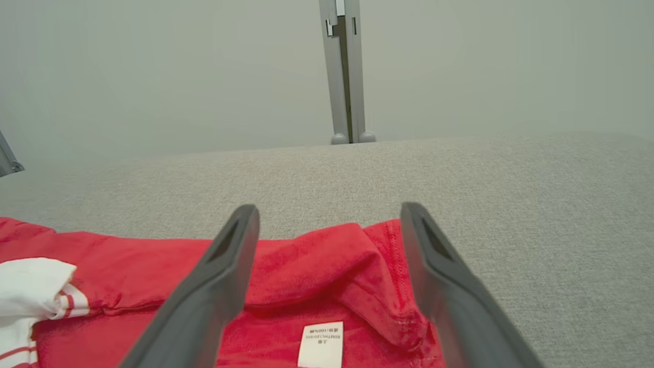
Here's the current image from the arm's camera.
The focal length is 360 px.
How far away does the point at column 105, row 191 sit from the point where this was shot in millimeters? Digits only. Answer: 455
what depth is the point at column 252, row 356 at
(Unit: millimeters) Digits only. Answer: 224
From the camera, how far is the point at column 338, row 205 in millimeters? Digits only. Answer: 365
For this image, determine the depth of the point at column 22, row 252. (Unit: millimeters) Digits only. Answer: 315
